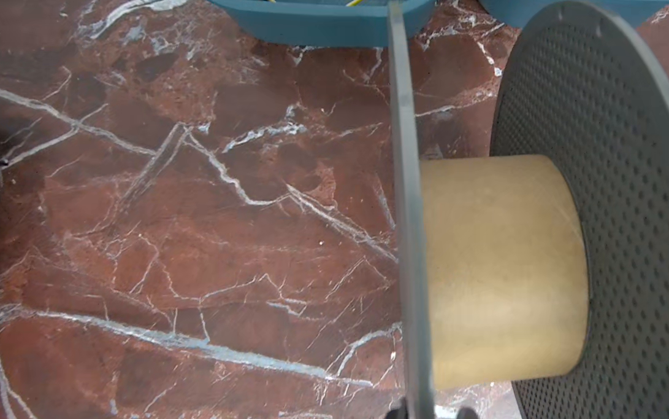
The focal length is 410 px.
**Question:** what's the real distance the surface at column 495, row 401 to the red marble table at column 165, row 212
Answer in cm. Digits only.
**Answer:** 24.5

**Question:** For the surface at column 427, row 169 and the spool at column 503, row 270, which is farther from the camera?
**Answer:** surface at column 427, row 169

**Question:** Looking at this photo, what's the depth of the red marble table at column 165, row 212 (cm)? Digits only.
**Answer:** 30.2

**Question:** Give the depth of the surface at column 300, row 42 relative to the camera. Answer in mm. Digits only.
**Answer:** 281

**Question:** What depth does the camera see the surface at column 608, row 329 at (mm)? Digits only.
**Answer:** 109

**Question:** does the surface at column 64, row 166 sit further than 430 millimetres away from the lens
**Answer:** no

